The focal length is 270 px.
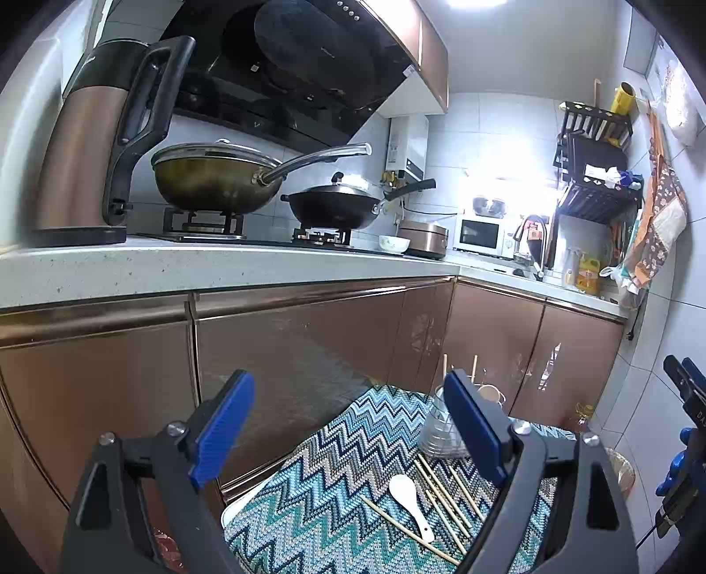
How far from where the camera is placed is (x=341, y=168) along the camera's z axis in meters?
1.232

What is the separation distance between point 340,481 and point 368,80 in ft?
3.858

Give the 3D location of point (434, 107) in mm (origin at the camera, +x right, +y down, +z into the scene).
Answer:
(457, -1014, 1142)

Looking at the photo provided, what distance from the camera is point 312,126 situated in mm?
874

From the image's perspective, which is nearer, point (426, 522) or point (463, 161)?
point (426, 522)

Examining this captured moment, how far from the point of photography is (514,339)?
1.058 metres

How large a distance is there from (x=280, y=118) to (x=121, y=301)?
2.806 ft

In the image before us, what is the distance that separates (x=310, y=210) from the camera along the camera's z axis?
0.780m

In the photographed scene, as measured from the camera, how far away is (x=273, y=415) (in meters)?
0.406

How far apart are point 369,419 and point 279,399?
234 mm

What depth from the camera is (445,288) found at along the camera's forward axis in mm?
1084

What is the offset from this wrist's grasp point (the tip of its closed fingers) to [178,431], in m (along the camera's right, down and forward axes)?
(-0.058, 0.011, -0.060)

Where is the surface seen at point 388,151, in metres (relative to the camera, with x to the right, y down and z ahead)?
(0.242, -0.887, 1.468)

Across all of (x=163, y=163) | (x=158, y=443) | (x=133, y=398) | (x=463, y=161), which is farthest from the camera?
(x=463, y=161)

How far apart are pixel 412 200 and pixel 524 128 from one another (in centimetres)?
102.7

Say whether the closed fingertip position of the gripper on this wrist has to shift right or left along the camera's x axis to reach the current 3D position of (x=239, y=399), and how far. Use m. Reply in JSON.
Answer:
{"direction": "left", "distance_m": 0.045}

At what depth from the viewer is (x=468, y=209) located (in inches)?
63.73

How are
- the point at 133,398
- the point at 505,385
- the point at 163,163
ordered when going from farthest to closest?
the point at 505,385
the point at 163,163
the point at 133,398

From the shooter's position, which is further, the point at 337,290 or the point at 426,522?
the point at 337,290

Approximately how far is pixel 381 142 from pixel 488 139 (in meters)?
0.789

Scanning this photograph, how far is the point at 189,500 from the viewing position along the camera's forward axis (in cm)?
4.6

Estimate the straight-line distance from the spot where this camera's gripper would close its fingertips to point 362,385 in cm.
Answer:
54.5

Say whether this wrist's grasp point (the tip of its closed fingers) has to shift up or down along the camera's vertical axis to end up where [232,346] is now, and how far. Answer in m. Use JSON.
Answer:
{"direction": "down", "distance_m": 0.028}

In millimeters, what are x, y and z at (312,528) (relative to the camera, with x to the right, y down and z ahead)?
(-49, 308, 261)

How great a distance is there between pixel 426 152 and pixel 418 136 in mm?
266

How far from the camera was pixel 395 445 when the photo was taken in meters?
0.467

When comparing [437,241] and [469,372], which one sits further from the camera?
[437,241]
